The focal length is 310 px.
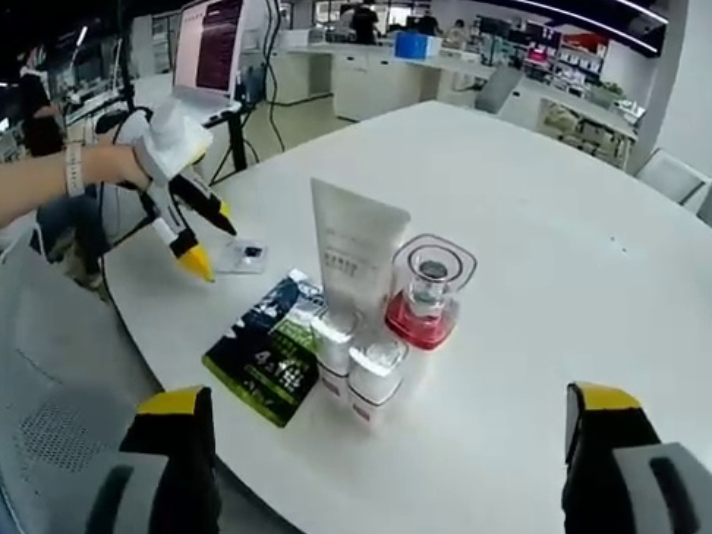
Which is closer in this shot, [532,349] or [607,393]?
[607,393]

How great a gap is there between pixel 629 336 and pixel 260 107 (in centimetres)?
410.8

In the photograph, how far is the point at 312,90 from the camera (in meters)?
3.43

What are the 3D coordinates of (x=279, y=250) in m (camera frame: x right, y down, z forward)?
(-0.102, -0.022, 0.400)

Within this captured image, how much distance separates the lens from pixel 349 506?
18.5 centimetres

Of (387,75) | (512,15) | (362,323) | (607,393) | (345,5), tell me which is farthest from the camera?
(345,5)

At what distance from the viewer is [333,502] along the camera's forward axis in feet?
0.62

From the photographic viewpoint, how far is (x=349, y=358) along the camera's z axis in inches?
6.74

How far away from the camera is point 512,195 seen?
52.0 cm

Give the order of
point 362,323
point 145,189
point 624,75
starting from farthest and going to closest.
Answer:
point 624,75 → point 145,189 → point 362,323

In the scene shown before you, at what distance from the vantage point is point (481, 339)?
29.9 centimetres

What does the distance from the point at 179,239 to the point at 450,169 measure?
0.51m

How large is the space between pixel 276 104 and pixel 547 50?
3.98 m

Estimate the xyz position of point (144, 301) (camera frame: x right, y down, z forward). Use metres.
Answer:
(-0.273, 0.047, 0.328)

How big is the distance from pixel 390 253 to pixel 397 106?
2771 millimetres

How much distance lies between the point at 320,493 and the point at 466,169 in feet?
2.00

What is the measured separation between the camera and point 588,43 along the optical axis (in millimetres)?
2935

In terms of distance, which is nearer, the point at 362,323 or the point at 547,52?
the point at 362,323

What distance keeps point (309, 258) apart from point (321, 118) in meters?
3.08

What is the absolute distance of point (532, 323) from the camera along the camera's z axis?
12.17 inches

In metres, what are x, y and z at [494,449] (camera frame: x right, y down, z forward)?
(0.114, 0.160, 0.213)

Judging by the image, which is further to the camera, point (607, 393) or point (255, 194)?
point (255, 194)

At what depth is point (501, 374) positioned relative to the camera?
10.48 inches
